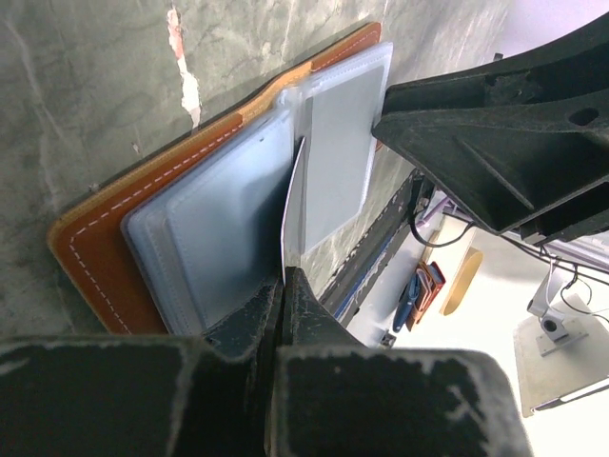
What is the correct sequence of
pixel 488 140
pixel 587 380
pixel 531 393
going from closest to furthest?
pixel 488 140, pixel 587 380, pixel 531 393

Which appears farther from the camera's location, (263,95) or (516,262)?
(516,262)

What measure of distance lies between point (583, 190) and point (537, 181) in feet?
0.06

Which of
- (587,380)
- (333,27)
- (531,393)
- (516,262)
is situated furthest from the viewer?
(516,262)

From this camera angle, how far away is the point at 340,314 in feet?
1.07

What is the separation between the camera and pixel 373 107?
16.8 cm

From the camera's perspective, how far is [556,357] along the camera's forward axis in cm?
74.0

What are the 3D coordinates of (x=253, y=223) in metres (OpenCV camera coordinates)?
(-0.017, -0.003, 0.129)

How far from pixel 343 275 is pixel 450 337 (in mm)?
785

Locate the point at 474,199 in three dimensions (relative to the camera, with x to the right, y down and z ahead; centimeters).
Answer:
(8.5, -1.6, 18.4)

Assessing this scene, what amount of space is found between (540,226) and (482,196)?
30 mm

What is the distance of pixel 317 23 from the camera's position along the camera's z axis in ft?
0.43

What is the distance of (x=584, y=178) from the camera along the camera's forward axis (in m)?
0.15

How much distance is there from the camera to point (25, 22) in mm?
61

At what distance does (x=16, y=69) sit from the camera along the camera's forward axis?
6.2 cm

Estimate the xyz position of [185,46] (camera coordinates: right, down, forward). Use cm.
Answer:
(-2.8, -4.4, 8.9)

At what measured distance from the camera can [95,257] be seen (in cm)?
8.5

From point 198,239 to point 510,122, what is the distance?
0.13 metres

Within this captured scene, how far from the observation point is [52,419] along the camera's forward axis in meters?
0.03

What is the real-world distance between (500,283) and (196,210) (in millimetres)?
1123

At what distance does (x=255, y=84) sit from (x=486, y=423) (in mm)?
109

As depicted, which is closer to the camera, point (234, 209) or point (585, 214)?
point (234, 209)

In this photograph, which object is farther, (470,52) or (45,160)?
(470,52)
